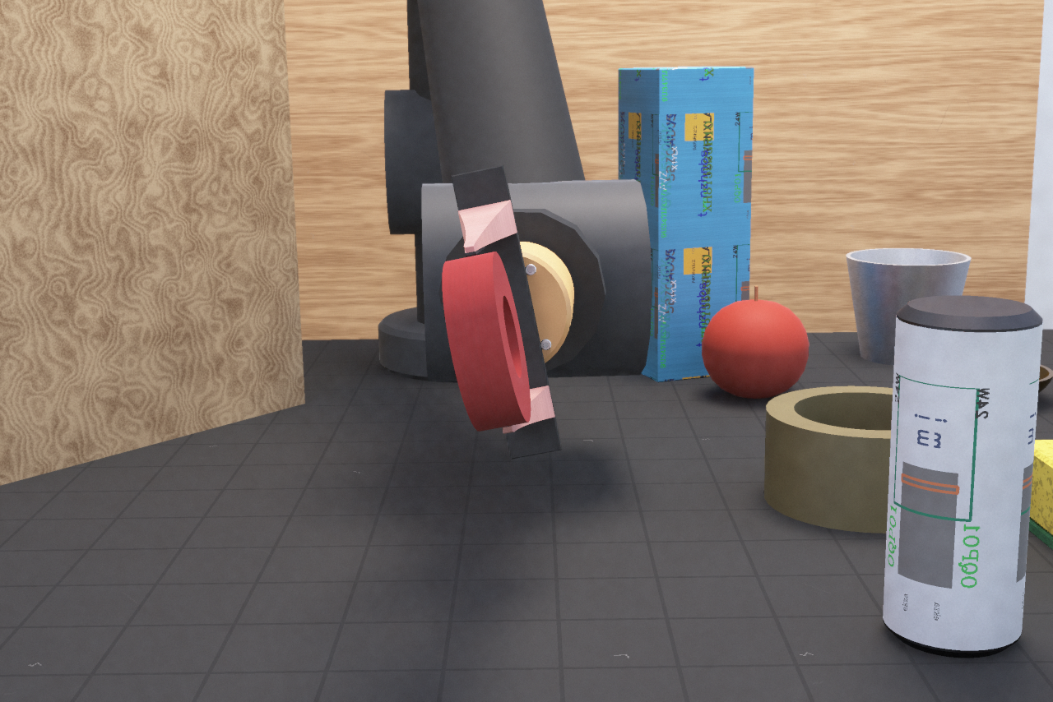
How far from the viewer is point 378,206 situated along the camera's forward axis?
4.533ft

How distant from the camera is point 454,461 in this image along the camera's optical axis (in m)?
0.776

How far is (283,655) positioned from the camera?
52.5cm

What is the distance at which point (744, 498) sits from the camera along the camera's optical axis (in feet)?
2.306

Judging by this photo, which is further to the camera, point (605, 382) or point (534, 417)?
point (605, 382)

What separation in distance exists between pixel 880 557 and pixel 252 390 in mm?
437

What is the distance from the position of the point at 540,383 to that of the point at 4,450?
1.110 feet

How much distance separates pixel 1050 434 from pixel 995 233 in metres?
0.623

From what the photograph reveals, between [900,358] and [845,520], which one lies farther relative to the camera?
[845,520]

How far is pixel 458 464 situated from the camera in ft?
2.530

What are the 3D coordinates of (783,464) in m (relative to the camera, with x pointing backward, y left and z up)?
(-0.673, -0.130, -0.058)

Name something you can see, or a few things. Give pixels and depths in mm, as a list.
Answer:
- box (689, 199): 936 mm

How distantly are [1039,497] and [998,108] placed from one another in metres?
0.826

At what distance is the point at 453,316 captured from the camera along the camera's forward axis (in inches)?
18.77

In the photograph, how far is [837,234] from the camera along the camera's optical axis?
4.550ft

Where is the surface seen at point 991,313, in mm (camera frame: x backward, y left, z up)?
(-491, -171, 14)

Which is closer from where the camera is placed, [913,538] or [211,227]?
[913,538]

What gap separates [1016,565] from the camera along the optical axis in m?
0.507
